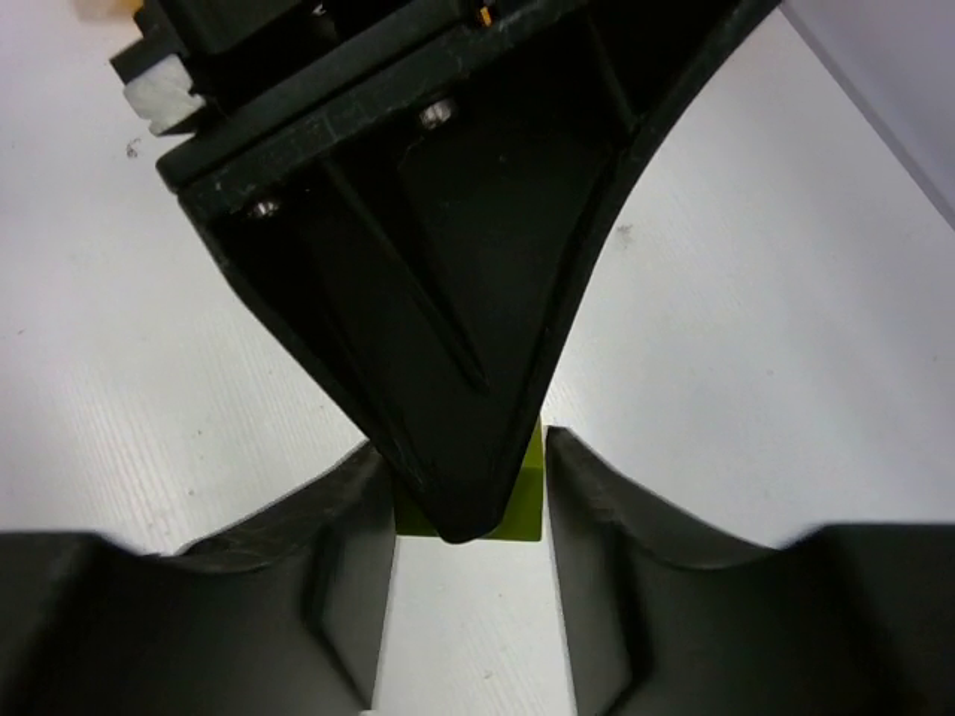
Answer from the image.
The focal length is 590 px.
fingertips—the lime green lego located at <523, 522> distance in inches? Use a full sentence.
The lime green lego located at <523, 522> sits 1.2 in from the gripper's fingertips.
